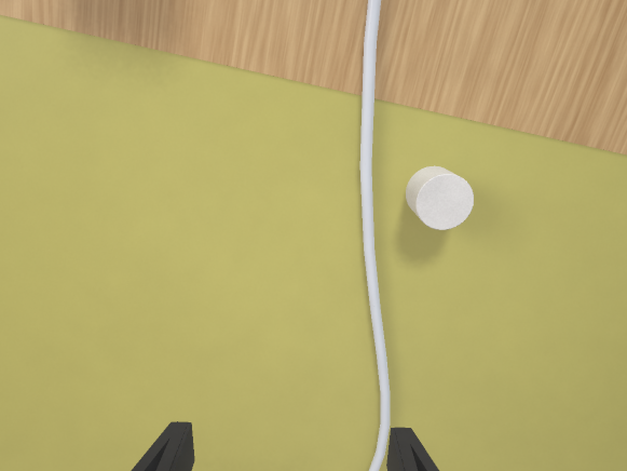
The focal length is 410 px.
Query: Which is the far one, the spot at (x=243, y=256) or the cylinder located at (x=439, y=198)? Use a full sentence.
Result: Between the spot at (x=243, y=256) and the cylinder located at (x=439, y=198), the more distant from the lens is the spot at (x=243, y=256).
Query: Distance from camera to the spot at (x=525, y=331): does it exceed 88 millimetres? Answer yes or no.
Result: yes
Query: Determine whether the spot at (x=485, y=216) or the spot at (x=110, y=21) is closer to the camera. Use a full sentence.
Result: Weighing the spot at (x=485, y=216) against the spot at (x=110, y=21) for camera distance, the nearer is the spot at (x=110, y=21).
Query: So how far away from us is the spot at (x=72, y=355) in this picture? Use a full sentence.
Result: The spot at (x=72, y=355) appears at a camera distance of 220 millimetres.
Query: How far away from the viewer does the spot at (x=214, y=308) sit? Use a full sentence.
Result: Seen from the camera, the spot at (x=214, y=308) lies at a depth of 211 millimetres.
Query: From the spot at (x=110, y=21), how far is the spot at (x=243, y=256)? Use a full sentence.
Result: The distance from the spot at (x=110, y=21) to the spot at (x=243, y=256) is 115 millimetres.
